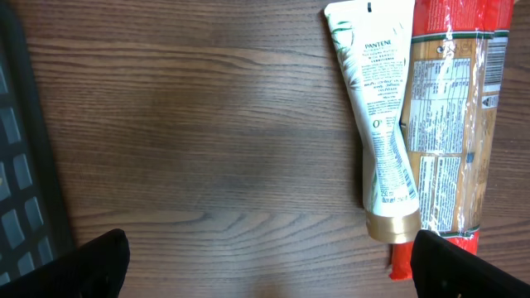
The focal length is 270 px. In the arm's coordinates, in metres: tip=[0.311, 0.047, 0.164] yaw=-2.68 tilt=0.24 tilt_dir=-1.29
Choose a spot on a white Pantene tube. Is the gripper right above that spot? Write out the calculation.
White Pantene tube: pixel (370, 24)
Going straight down, the gripper lands at: (257, 146)
Error right in the picture: about 0.093 m
Error up in the picture: about 0.108 m
Picture right, in the arm's axes = (cos(yaw), sin(yaw)) = (cos(-2.68), sin(-2.68)) = (-0.895, -0.445)
Picture up, in the arm's axes = (-sin(yaw), cos(yaw)) = (0.445, -0.895)
Move = error right * picture right + error up * picture up = 0.093 * (-0.895, -0.445) + 0.108 * (0.445, -0.895) = (-0.035, -0.138) m
New position = tip + move = (0.311, 0.047) + (-0.035, -0.138) = (0.276, -0.091) m
Distance to move = sqrt((-0.035)^2 + (-0.138)^2) = 0.142 m
Lined up (within 0.02 m)? 0.142 >= 0.02, so no
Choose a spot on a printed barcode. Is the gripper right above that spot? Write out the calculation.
Printed barcode: pixel (498, 44)
Going straight down, the gripper lands at: (257, 146)
Error right in the picture: about 0.198 m
Error up in the picture: about 0.093 m
Picture right, in the arm's axes = (cos(yaw), sin(yaw)) = (cos(-2.68), sin(-2.68)) = (-0.895, -0.445)
Picture up, in the arm's axes = (-sin(yaw), cos(yaw)) = (0.445, -0.895)
Move = error right * picture right + error up * picture up = 0.198 * (-0.895, -0.445) + 0.093 * (0.445, -0.895) = (-0.136, -0.171) m
New position = tip + move = (0.311, 0.047) + (-0.136, -0.171) = (0.175, -0.124) m
Distance to move = sqrt((-0.136)^2 + (-0.171)^2) = 0.218 m
Lined up (within 0.02 m)? 0.218 >= 0.02, so no
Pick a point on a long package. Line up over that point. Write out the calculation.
Long package: pixel (460, 28)
Going straight down, the gripper lands at: (257, 146)
Error right in the picture: about 0.166 m
Error up in the picture: about 0.105 m
Picture right, in the arm's axes = (cos(yaw), sin(yaw)) = (cos(-2.68), sin(-2.68)) = (-0.895, -0.445)
Picture up, in the arm's axes = (-sin(yaw), cos(yaw)) = (0.445, -0.895)
Move = error right * picture right + error up * picture up = 0.166 * (-0.895, -0.445) + 0.105 * (0.445, -0.895) = (-0.102, -0.168) m
New position = tip + move = (0.311, 0.047) + (-0.102, -0.168) = (0.209, -0.121) m
Distance to move = sqrt((-0.102)^2 + (-0.168)^2) = 0.197 m
Lined up already (within 0.02 m)? 0.197 >= 0.02, so no
